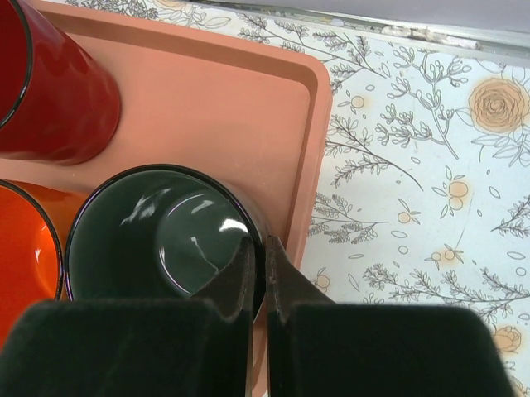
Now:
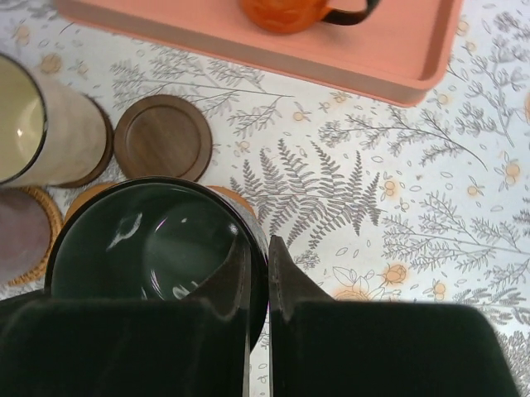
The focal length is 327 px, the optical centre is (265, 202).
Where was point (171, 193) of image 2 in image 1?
moved
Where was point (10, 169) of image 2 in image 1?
out of view
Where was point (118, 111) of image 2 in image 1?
out of view
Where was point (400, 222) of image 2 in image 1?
out of view
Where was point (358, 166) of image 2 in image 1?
out of view
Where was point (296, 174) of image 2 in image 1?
out of view
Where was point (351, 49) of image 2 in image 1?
hidden
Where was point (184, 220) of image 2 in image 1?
moved
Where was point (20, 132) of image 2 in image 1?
out of view
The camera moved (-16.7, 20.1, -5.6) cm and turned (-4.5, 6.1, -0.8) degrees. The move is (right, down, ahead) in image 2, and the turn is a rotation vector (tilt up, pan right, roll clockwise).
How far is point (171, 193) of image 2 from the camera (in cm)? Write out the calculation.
Same point in image 1: it moved, so can't triangulate
Estimated depth ≈ 14.9 cm
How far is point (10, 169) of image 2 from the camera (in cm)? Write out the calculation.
Same point in image 1: out of view, so can't triangulate
Estimated depth ≈ 26.2 cm
